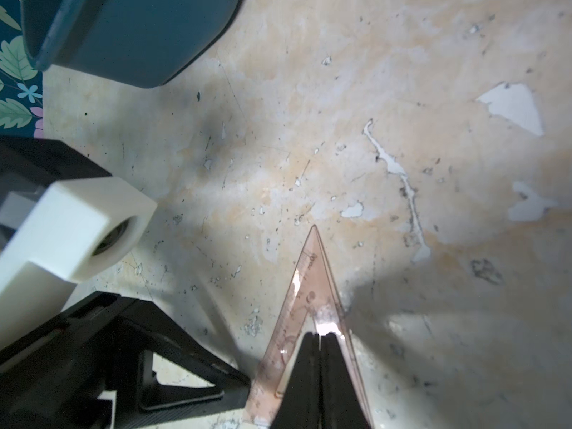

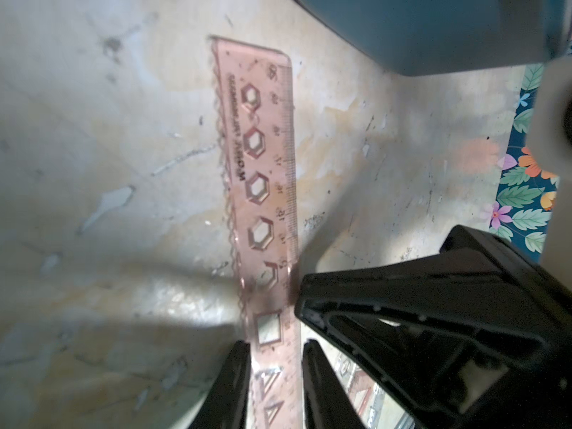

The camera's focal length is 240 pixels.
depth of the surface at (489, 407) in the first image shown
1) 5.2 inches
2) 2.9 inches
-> 2
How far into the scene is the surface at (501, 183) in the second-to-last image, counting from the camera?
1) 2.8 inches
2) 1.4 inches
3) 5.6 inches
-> 1
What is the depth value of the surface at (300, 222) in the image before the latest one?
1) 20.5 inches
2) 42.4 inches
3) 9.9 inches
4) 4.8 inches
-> 4
